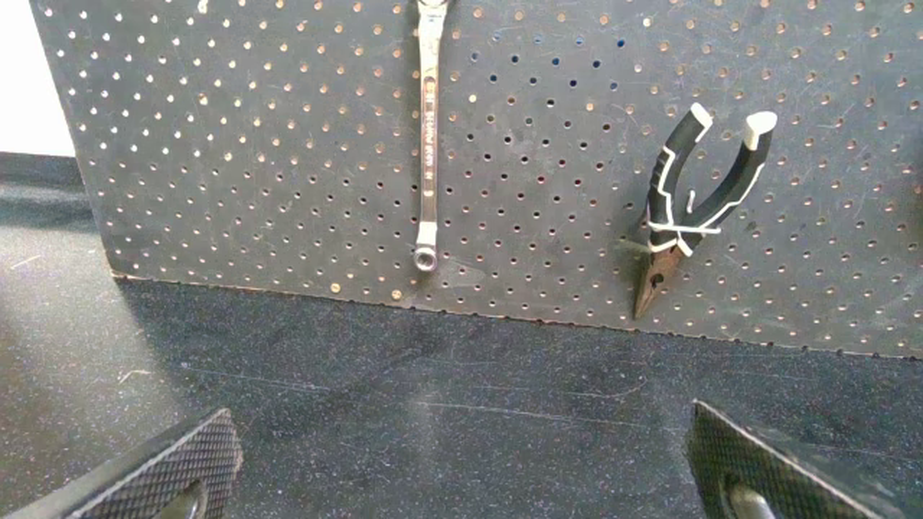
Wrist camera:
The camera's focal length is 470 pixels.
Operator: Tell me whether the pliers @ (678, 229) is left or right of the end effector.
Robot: For the pliers @ (678, 229), it's right.
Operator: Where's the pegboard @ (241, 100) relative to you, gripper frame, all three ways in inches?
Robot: 7 inches to the left, 1 inch up and 11 inches forward in the gripper frame.
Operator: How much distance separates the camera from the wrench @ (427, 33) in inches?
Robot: Looks like 11 inches.
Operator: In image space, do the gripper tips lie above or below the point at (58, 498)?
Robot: In the shot, the gripper tips are above the point at (58, 498).
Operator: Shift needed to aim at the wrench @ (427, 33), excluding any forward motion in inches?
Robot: Jog 1 inch to the left and 3 inches up.
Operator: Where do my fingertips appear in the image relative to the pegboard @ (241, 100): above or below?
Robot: The fingertips appear below the pegboard @ (241, 100) in the image.
